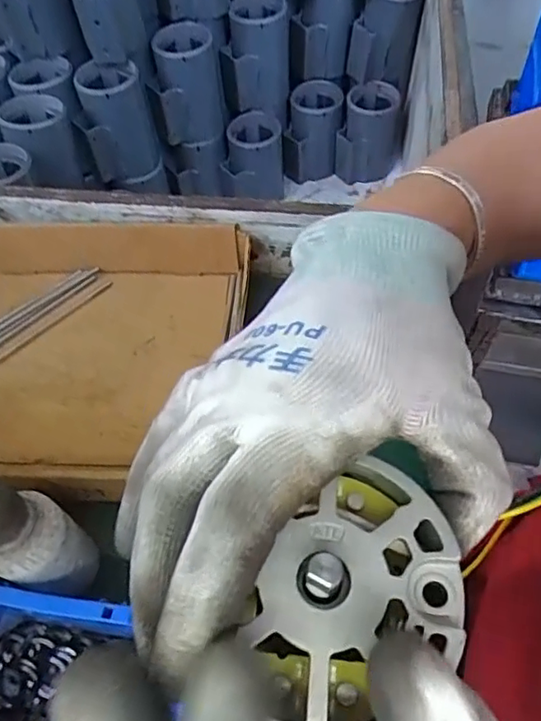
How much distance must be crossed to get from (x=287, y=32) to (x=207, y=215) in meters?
0.47

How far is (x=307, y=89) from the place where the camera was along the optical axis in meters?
0.91

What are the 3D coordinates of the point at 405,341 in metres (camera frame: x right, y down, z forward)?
(0.042, -0.006, 0.179)

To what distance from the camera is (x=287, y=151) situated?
90.7 centimetres

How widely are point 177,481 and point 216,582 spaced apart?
0.03 metres

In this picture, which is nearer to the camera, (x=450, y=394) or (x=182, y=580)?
(x=182, y=580)

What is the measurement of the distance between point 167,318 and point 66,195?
144 mm

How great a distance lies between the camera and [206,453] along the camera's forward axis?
0.17 m

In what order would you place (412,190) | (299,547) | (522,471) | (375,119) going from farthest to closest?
(522,471), (375,119), (412,190), (299,547)

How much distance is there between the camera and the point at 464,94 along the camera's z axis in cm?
68.8

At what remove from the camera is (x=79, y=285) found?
55.0 centimetres

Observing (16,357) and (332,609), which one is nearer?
(332,609)

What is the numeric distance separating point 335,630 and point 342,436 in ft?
0.17

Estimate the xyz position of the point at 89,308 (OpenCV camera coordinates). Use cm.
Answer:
(-16.9, -4.8, 53.6)

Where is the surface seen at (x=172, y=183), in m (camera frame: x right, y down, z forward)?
(-0.149, -0.269, 0.879)

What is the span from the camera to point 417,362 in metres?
0.18

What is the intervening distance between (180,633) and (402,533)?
2.70 inches

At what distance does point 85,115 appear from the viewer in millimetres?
746

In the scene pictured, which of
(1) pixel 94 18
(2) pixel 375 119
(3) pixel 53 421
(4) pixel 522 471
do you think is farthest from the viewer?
(4) pixel 522 471

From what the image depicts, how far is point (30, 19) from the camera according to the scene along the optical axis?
70.9 cm

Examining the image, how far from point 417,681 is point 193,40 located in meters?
0.84

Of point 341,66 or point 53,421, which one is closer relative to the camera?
point 53,421

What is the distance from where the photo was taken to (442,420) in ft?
0.59
